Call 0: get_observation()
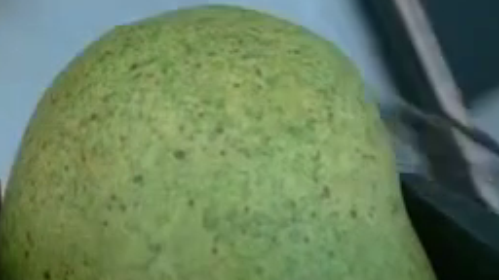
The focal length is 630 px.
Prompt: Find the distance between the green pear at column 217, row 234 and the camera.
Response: Its depth is about 0.078 m.

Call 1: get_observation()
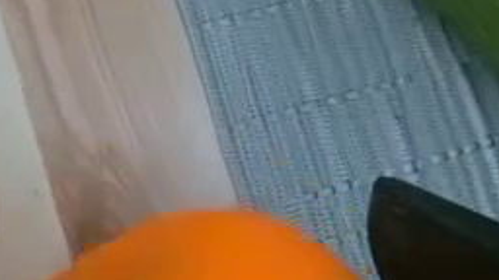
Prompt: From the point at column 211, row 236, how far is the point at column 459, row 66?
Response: Estimated: 0.087 m.

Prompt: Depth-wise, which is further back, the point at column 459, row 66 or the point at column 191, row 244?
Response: The point at column 459, row 66, I'd say.

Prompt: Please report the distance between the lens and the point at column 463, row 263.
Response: The depth is 0.087 m.

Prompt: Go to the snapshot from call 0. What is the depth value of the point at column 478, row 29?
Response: 0.499 m, roughly.

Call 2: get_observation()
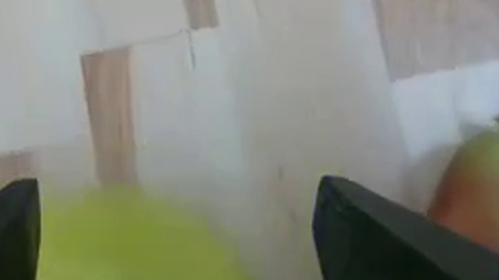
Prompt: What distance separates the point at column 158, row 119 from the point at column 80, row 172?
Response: Estimated: 0.028 m.

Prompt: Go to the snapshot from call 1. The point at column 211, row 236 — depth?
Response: It's roughly 0.095 m from the lens.

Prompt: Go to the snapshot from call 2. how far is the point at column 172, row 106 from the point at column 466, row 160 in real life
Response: 0.077 m

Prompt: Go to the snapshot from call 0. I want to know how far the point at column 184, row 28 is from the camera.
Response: It's about 0.093 m away.

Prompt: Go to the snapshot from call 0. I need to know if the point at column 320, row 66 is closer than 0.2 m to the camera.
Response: yes

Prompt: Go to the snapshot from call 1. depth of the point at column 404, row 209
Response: That's 0.100 m.

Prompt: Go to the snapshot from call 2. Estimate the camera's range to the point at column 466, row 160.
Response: Somewhere near 0.165 m.

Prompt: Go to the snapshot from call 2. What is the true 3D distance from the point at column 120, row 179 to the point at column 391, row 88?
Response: Roughly 0.080 m.

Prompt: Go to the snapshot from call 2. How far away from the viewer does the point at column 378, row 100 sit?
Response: About 0.184 m.

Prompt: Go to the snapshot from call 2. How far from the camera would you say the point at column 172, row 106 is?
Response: That's 0.185 m.

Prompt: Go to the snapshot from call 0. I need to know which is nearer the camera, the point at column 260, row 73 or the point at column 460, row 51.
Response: The point at column 260, row 73 is the nearer one.

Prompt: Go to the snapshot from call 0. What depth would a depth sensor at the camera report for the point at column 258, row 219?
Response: It's 0.079 m away.

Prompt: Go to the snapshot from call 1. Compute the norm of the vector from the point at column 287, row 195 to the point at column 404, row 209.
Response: It comes to 0.047 m.

